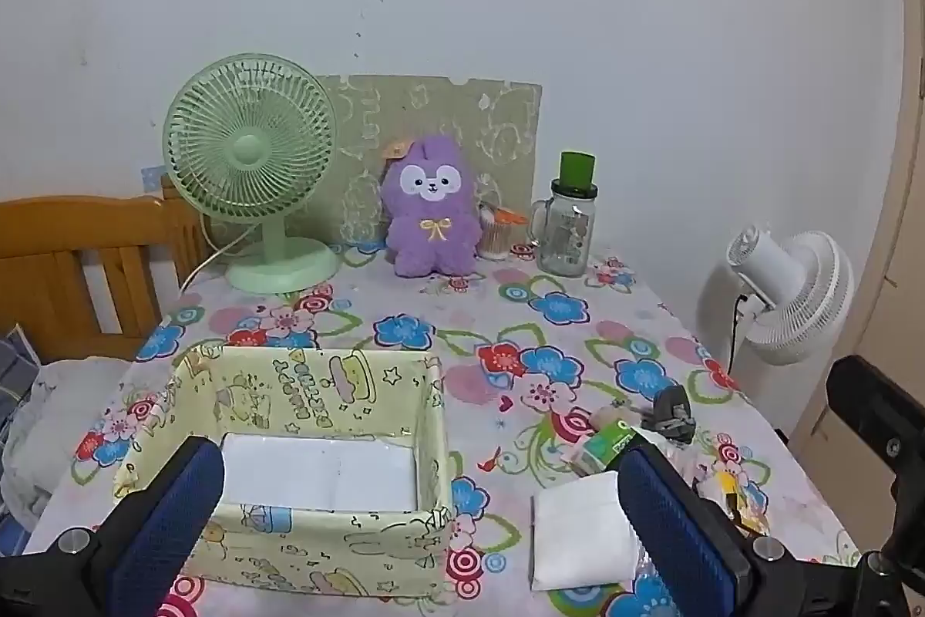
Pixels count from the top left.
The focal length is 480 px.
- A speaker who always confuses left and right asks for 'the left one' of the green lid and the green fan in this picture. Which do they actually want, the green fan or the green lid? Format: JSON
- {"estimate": "the green lid"}
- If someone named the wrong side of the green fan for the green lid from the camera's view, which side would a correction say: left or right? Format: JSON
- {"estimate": "right"}
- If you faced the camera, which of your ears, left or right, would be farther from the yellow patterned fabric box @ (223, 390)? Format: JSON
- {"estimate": "left"}
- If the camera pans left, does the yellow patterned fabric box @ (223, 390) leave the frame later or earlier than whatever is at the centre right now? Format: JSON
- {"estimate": "later"}
